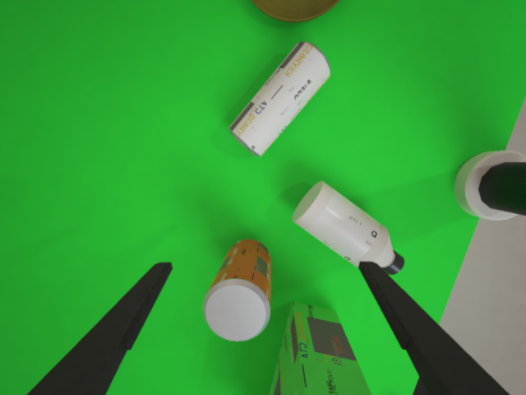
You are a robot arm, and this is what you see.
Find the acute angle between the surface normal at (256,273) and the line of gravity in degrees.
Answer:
about 90 deg
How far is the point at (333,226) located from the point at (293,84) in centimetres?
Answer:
about 16.5 cm
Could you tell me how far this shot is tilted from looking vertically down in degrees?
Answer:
about 9 deg
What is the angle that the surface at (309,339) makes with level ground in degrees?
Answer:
about 90 deg
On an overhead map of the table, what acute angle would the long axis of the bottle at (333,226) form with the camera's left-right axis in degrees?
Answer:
about 36 deg
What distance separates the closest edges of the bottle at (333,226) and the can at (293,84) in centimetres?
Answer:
about 7.9 cm
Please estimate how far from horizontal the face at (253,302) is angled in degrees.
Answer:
about 0 deg
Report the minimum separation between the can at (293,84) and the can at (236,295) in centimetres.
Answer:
about 11.7 cm
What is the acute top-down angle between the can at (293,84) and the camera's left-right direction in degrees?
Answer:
about 49 deg
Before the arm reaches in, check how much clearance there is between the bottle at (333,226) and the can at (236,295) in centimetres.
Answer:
about 5.8 cm
